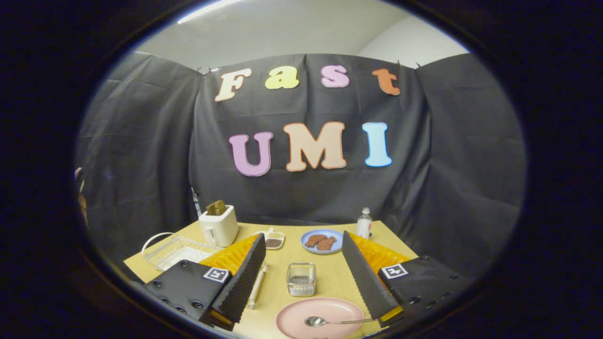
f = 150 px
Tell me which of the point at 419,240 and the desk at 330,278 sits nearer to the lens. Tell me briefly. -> Going with the desk at 330,278.
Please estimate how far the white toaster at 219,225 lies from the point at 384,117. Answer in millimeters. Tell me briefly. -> Just about 1097 mm.
